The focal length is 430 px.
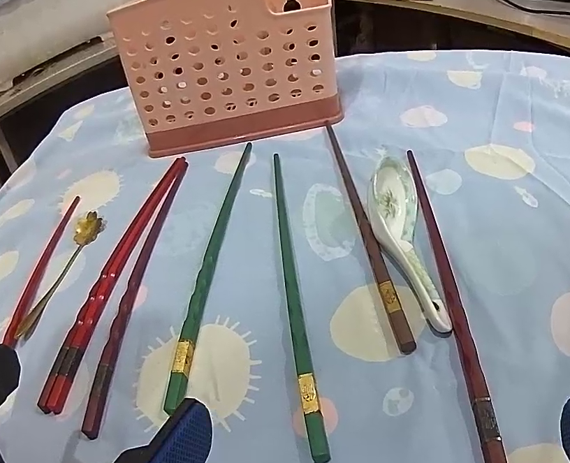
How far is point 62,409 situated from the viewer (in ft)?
0.644

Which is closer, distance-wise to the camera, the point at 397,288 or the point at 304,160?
the point at 397,288

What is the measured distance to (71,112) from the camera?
580 millimetres

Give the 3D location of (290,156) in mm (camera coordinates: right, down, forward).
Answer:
(3, -58, 335)

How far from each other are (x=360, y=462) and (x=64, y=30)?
859mm

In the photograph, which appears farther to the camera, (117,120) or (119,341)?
(117,120)

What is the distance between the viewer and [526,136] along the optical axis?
30.2 centimetres

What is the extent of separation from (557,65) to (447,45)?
47.6 cm

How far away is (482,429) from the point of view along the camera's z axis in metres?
0.140

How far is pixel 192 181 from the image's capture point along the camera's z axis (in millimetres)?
338

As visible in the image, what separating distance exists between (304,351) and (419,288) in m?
0.063

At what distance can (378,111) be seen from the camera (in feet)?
1.231

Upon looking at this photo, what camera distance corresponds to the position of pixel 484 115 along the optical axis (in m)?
0.336

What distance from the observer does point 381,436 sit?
0.153 metres

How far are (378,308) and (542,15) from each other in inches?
28.02

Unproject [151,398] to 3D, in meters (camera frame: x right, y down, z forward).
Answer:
(-0.067, 0.076, 0.190)

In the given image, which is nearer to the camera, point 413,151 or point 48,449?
point 48,449
